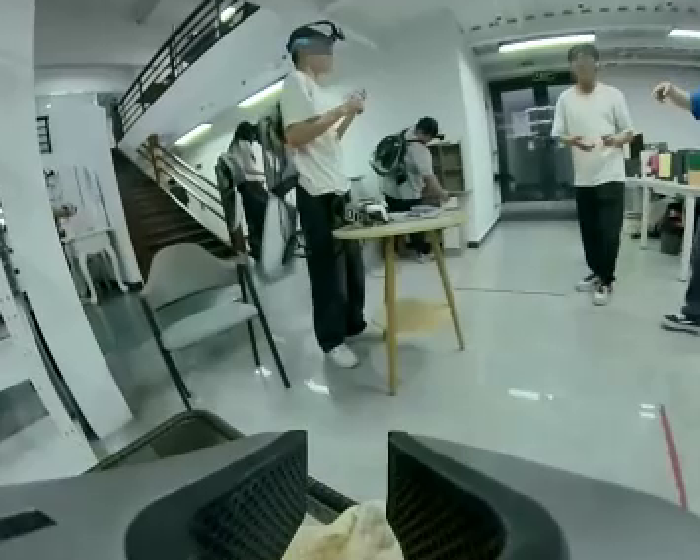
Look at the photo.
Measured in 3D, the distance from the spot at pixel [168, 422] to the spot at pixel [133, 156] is six hundred sixty-three centimetres.
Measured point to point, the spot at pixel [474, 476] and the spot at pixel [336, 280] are one hundred forty-two centimetres apart.
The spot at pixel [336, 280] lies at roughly one hundred forty-eight centimetres from the camera.
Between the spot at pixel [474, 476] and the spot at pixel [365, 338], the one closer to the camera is the spot at pixel [474, 476].
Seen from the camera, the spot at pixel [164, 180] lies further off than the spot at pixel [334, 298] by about three hundred nine centimetres.
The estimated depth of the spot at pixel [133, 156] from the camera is four hundred eighty-six centimetres.
